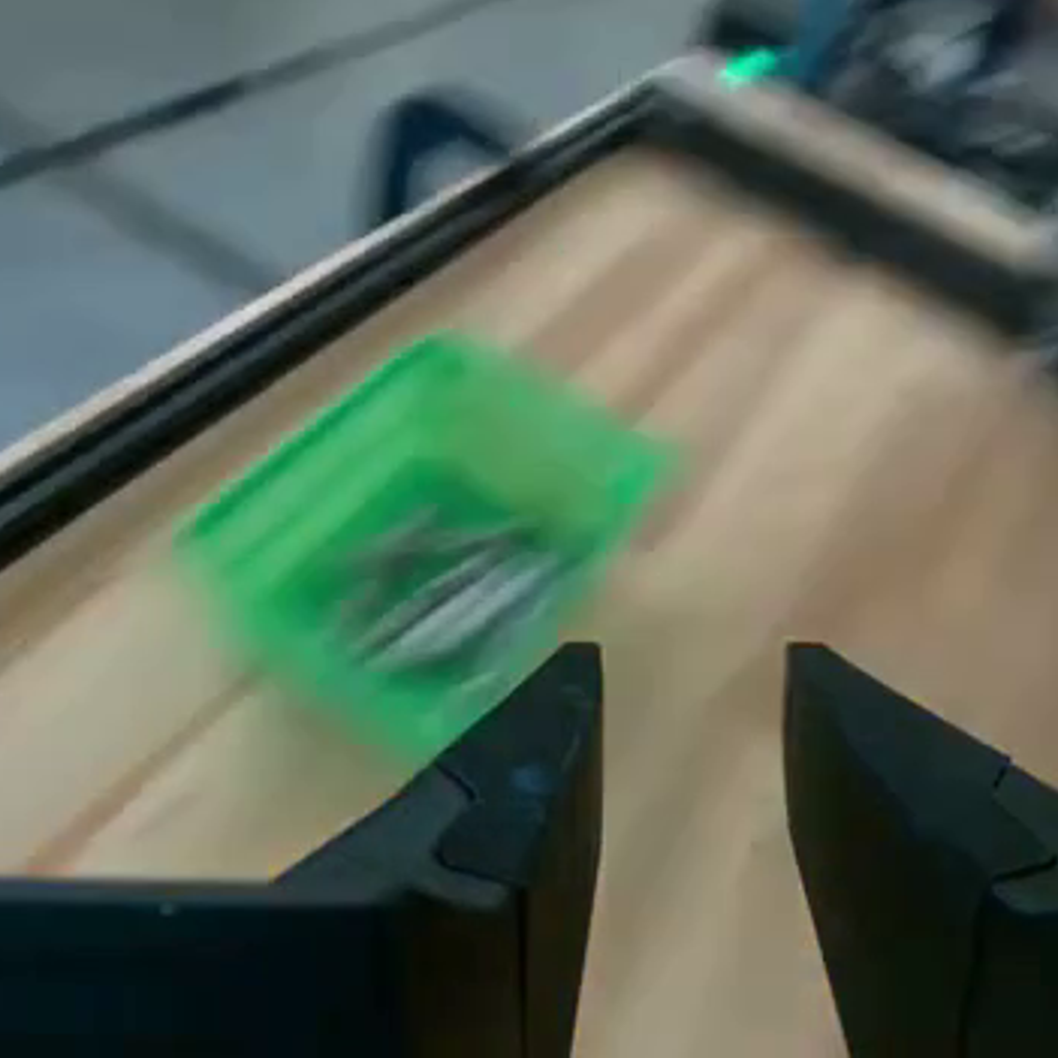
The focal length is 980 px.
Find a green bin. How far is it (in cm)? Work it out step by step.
Position in the image: (420, 547)
Endpoints: (277, 679), (569, 387)
Size in the image = √((569 - 277)² + (679 - 387)²) = 413 px
Physical size ≈ 15.6 cm
Depth = focal length · physical size / size in the image = 980 · 15.6 / 413 = 37.0 cm
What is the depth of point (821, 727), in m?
0.086
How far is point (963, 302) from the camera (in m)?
0.639
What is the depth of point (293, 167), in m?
2.058
